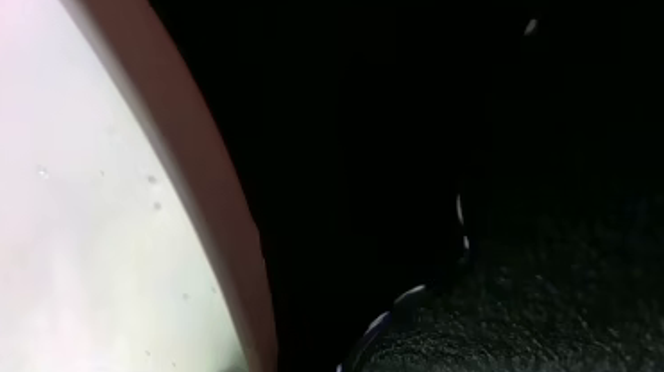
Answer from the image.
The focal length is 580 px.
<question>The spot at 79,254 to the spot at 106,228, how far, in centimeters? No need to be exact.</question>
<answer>about 1 cm</answer>
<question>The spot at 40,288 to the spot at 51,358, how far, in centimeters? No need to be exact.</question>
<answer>about 2 cm</answer>
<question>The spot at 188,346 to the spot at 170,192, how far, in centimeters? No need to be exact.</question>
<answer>about 3 cm</answer>
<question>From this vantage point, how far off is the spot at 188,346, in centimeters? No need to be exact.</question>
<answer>about 10 cm</answer>
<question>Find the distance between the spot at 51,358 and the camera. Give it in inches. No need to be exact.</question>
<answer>about 5 in</answer>
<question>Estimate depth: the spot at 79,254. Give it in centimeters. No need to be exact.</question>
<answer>about 10 cm</answer>
